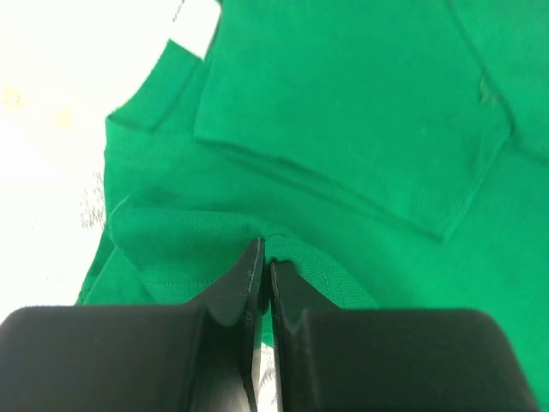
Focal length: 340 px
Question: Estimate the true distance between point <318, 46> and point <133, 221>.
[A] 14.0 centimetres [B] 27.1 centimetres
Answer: [A]

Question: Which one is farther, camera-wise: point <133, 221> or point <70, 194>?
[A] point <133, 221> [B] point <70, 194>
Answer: [B]

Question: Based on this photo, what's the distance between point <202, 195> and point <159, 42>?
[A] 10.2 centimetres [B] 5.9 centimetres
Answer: [A]

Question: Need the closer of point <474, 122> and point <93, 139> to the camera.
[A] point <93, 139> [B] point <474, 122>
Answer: [B]

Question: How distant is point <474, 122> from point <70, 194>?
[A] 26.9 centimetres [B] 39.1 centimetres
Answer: [A]

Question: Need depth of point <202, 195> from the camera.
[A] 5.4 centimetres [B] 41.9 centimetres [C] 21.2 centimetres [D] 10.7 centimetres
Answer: [C]

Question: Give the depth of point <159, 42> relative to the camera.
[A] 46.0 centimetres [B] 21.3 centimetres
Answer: [B]

